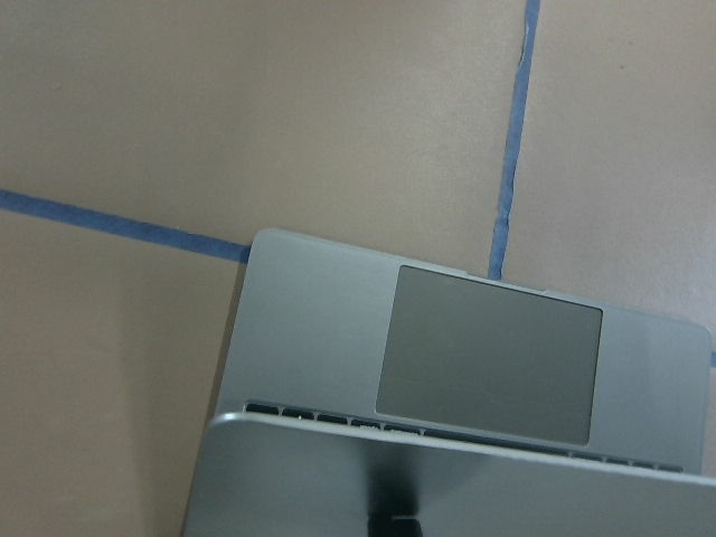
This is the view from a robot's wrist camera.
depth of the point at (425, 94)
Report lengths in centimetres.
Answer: Approximately 32.8 centimetres.
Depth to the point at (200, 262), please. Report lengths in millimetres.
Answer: Approximately 285 millimetres.
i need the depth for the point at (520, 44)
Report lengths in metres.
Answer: Approximately 0.347 metres.
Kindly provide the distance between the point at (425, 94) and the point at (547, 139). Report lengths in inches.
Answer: Approximately 3.5 inches.
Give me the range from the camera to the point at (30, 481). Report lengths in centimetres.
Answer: Approximately 25.6 centimetres.
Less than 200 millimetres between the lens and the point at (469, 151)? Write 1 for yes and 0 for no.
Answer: 0
